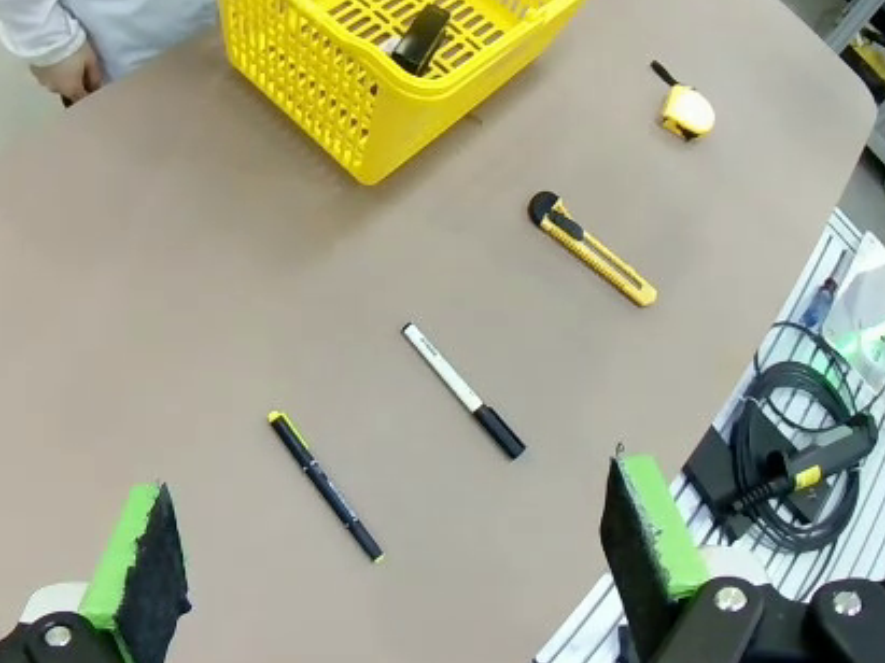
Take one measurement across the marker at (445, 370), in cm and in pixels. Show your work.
Actual size ≈ 13.7 cm
Edges: (405, 325), (520, 454)
Apparent size = √((520 − 405)² + (454 − 325)²) = 173 px
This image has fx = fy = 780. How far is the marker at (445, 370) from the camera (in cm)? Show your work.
Distance = focal length × actual size / apparent size = 780 × 13.7 / 173 = 61.8 cm
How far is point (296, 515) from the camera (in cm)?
54.1
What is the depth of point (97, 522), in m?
0.51
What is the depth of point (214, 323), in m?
0.60
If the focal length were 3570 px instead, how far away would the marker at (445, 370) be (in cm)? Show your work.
Distance = focal length × actual size / apparent size = 3570 × 13.7 / 173 = 282.7 cm
